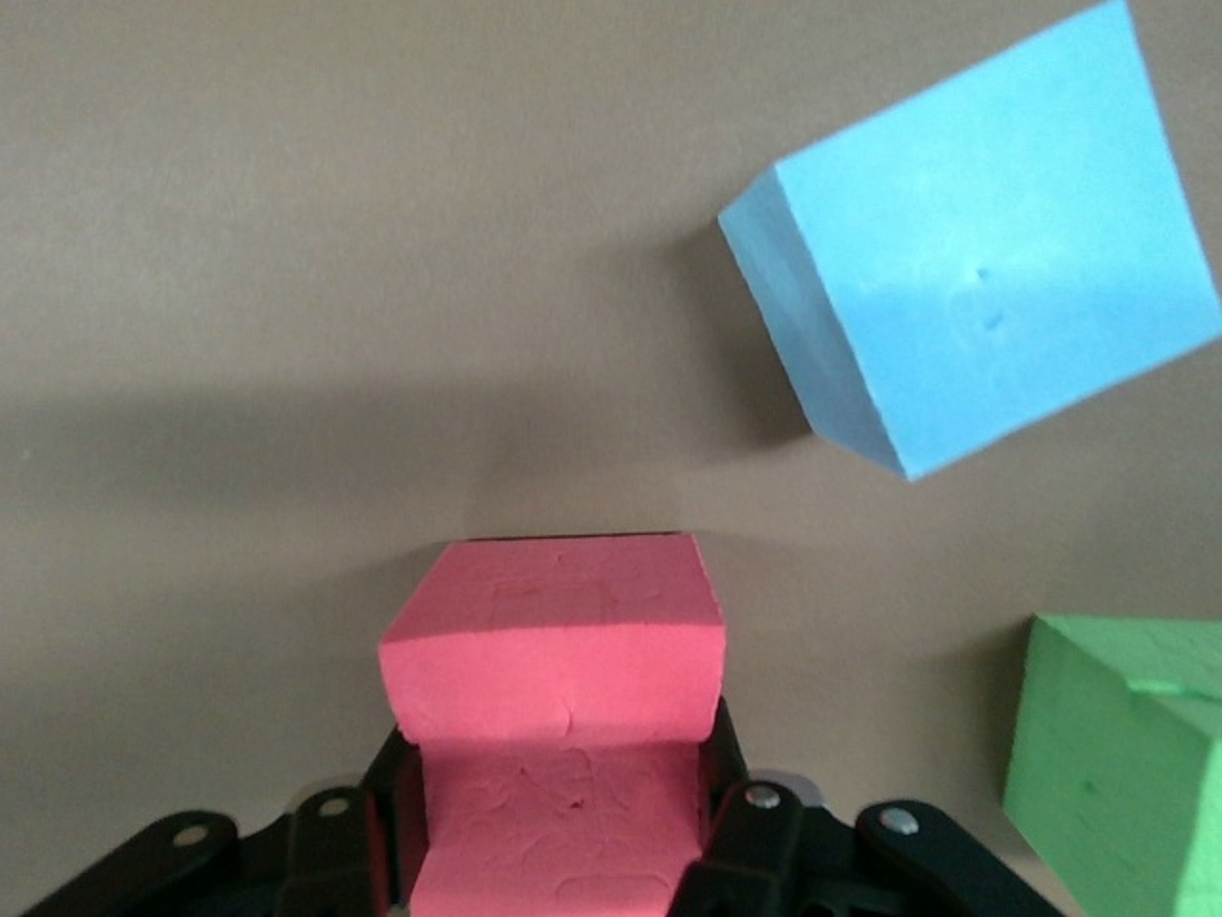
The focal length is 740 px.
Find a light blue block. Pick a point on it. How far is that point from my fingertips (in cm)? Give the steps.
Where the fingertips would meet: at (566, 730), depth ≈ 16.4 cm
Light blue block: at (974, 266), depth ≈ 12.4 cm
Ahead = object depth − fingertip depth = 12.4 − 16.4 = -4.0 cm
Right of the fingertips ≈ 7.1 cm
Down from the fingertips ≈ -9.3 cm
Total distance = √(ahead² + right² + down²) = √((-4.0)² + 7.1² + (-9.3)²) = 12.4 cm
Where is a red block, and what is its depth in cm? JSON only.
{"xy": [556, 658], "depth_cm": 12.6}
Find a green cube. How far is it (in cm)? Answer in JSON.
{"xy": [1117, 757], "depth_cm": 16.1}
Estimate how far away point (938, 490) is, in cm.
19.1
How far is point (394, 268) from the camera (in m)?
0.18
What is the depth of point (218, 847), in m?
0.10
